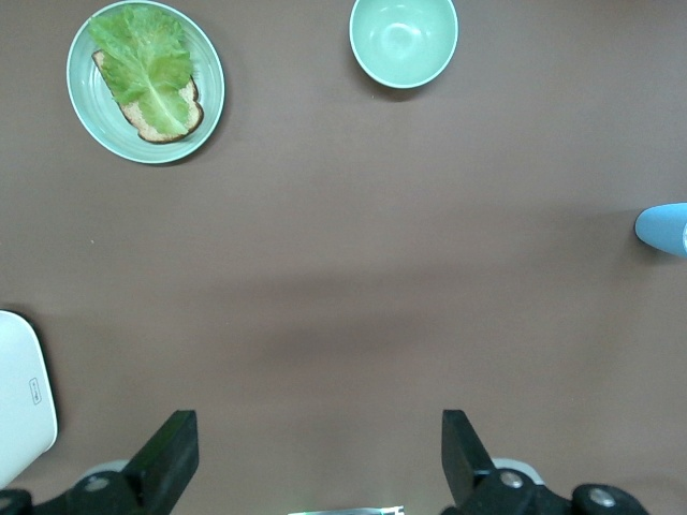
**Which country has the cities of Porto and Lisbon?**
Porto and Lisbon are in Portugal.

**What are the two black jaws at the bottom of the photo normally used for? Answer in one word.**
Gripping

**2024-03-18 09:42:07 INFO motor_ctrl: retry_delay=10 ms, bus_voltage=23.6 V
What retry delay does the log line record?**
10 ms

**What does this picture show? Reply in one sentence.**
A robot's gripper is above a brownish-grey surface with a lettuce-topped slice of bread on a pale green plate, an empty green bowl, and parts of a blue object and a white object at the edges.

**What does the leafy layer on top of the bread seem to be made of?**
It seems to be made of lettuce.

**Depth estimate for the pale green bowl at (405,42), please.**
548 millimeters

**What's the 3D distance the spot at (614,302) to the pale green bowl at (405,42)?**
501 millimeters

